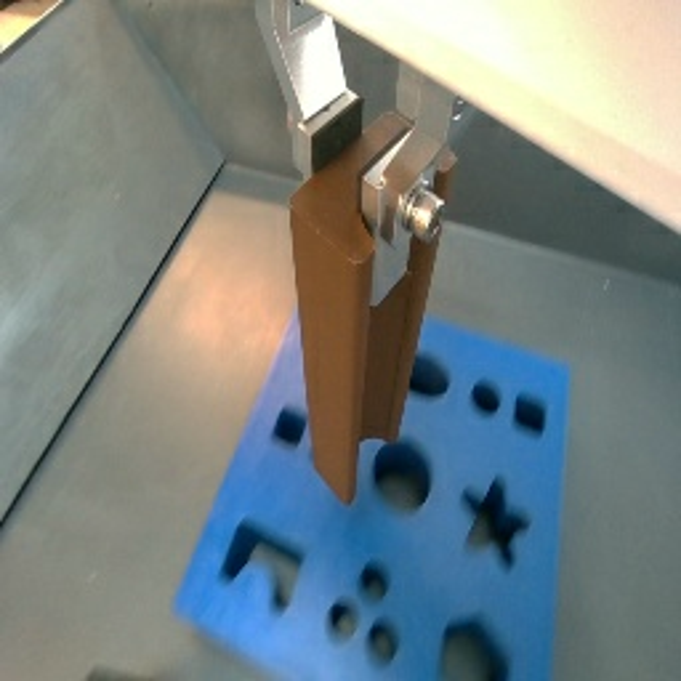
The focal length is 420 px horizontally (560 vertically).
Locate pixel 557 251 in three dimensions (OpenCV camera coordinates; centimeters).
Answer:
(23.9, -7.1, 44.0)

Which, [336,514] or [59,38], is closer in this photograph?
[336,514]

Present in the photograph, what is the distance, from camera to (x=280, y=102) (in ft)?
1.56

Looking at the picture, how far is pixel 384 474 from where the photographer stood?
0.34 meters

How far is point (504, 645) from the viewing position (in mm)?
247

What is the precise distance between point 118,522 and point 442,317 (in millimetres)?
324

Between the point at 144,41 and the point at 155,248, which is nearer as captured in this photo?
the point at 155,248

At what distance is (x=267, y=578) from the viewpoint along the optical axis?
0.890ft

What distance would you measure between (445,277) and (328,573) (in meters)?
0.26

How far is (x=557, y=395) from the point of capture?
1.033 ft

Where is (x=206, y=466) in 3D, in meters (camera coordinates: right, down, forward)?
(-0.110, 0.082, 0.360)

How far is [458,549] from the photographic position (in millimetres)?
271

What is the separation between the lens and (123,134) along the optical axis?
46.5 cm

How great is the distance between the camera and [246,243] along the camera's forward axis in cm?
47.7

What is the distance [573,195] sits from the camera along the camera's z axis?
40.5cm

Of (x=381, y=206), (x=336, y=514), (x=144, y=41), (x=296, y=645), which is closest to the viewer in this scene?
(x=381, y=206)

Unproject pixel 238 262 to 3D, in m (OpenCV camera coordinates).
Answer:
(-0.106, -0.066, 0.465)

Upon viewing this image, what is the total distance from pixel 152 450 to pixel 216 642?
0.14 metres

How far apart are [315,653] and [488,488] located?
14.1 cm

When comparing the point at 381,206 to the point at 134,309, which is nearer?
the point at 381,206

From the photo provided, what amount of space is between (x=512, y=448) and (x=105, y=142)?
46.5cm

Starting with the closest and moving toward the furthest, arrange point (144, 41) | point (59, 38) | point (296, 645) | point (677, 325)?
1. point (296, 645)
2. point (677, 325)
3. point (59, 38)
4. point (144, 41)

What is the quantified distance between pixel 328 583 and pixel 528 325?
0.27 m
